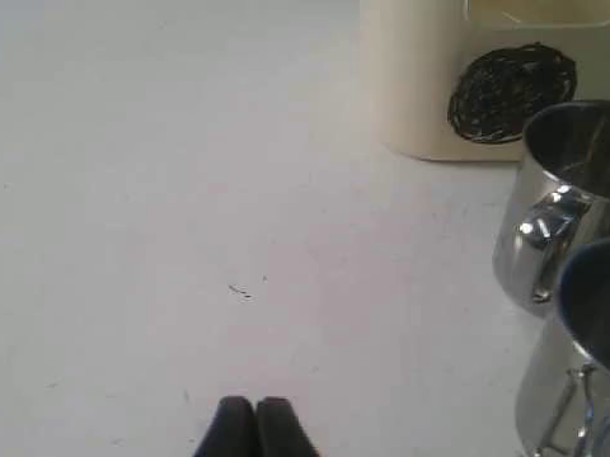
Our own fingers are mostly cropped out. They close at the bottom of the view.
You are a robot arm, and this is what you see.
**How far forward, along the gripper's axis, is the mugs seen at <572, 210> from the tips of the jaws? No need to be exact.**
6 inches

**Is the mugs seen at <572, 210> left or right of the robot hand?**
right

